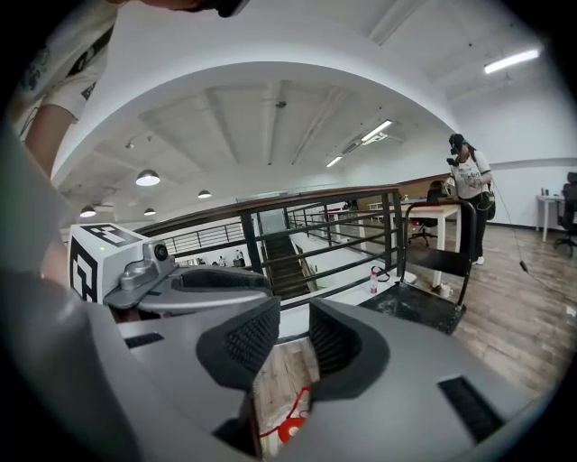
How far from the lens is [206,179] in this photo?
5.79m

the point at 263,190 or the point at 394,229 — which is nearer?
the point at 394,229

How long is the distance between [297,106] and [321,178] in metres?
4.44

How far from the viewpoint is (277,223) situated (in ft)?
23.91

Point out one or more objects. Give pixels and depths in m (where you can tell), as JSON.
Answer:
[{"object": "small bottle", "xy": [373, 280], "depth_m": 0.982}, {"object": "person", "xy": [469, 180]}]

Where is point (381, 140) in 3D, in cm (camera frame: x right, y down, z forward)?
(347.9, -354.6, 412.9)

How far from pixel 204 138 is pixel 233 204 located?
440.5 cm

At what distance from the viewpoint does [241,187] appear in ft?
20.70

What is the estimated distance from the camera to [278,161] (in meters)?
6.33

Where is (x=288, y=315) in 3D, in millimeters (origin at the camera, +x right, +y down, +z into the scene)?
(-34, 706, 1045)

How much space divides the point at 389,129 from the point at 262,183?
5.72 meters

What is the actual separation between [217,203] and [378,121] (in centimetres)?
740.4

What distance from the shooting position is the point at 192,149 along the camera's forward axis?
3598 millimetres

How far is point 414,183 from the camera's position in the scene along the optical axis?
352.1 cm

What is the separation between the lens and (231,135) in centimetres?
360.7

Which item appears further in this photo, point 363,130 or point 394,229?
point 363,130

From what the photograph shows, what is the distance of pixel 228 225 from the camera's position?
6.41m

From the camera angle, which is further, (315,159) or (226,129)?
(315,159)
